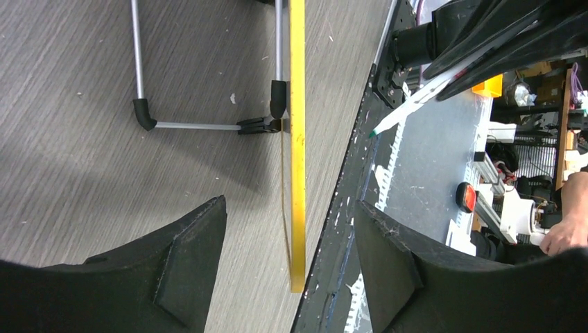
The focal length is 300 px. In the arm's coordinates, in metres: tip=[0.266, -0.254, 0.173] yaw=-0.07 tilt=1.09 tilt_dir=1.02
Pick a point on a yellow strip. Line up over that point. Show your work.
Yellow strip: at (297, 194)
Where the gripper would land: (173, 192)
Gap right in the picture: about -0.018 m, ignoring height (the point only appears right of the landing spot because of the viewpoint)
Gap up in the picture: about 0.007 m
Picture right, in the arm's axes = (cos(yaw), sin(yaw)) = (cos(-0.07), sin(-0.07)) = (0.998, -0.070)
Picture up, in the arm's axes = (-sin(yaw), cos(yaw)) = (0.070, 0.998)
Move = gap right * picture right + gap up * picture up = -0.018 * (0.998, -0.070) + 0.007 * (0.070, 0.998) = (-0.017, 0.008) m
Target = tip + move = (0.266, -0.254) + (-0.017, 0.008) = (0.249, -0.246) m
Length of the move = sqrt((-0.017)^2 + 0.008^2) = 0.019 m
Lined up already (within 0.02 m)? 0.019 < 0.02, so yes
